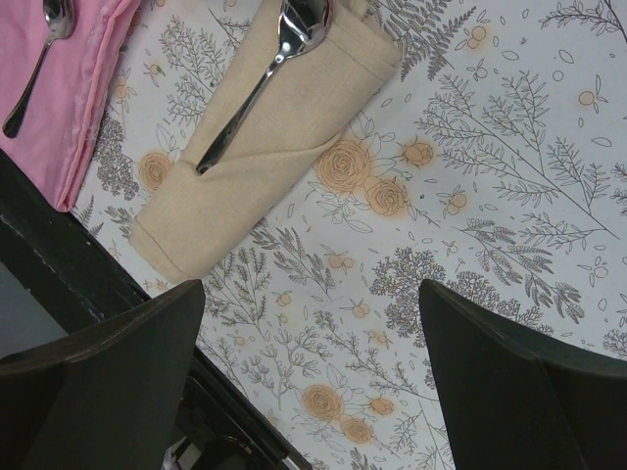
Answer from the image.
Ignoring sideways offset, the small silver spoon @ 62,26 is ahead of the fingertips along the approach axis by 26.5 cm.
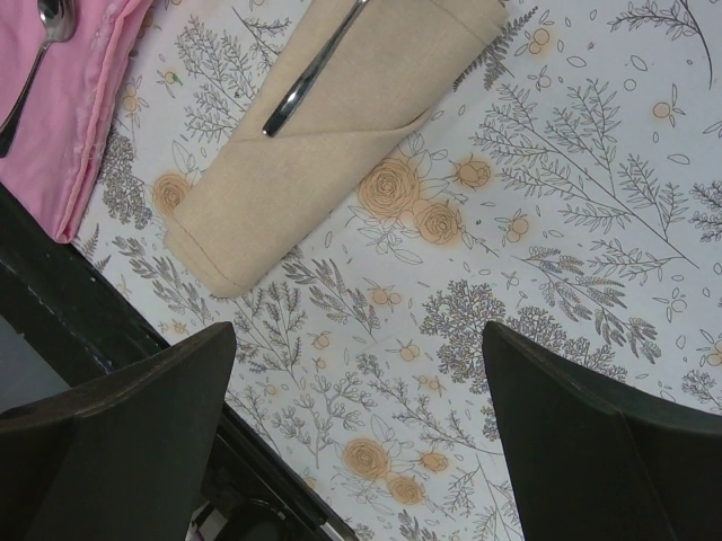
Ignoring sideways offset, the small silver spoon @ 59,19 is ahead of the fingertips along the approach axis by 26.5 cm.
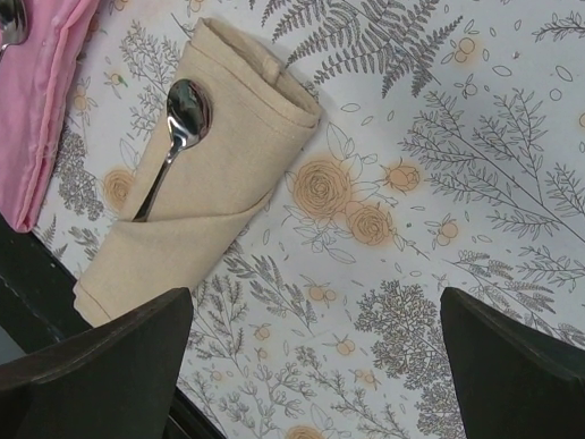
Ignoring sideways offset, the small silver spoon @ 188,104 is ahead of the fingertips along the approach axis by 17.0 cm.
